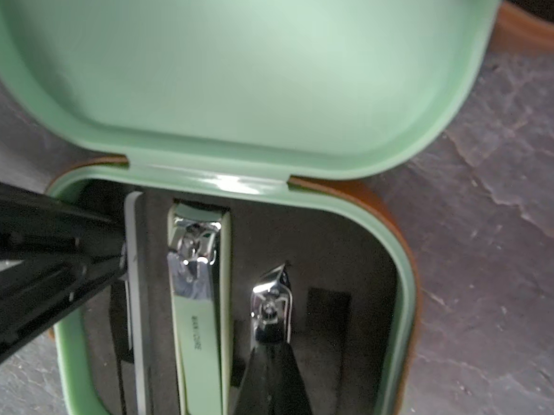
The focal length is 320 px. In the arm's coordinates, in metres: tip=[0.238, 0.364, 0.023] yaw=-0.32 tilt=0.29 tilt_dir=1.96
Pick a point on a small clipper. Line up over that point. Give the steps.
Small clipper: pixel (198, 256)
Spot straight below the gripper: (285, 334)
Offset right in the picture ≈ -0.024 m
Offset up in the picture ≈ 0.033 m
Picture right, in the arm's axes = (cos(yaw), sin(yaw)) = (cos(-0.32), sin(-0.32)) = (0.949, -0.315)
Picture up, in the arm's axes = (-sin(yaw), cos(yaw)) = (0.315, 0.949)
Move = offset right × picture right + offset up × picture up = -0.024 × (0.949, -0.315) + 0.033 × (0.315, 0.949) = (-0.012, 0.039) m
New position = tip + move = (0.238, 0.364) + (-0.012, 0.039) = (0.226, 0.403) m
Length of the move = √((-0.012)² + 0.039²) = 0.041 m
Already lined up (within 0.02 m)? 0.041 ≥ 0.02, so no
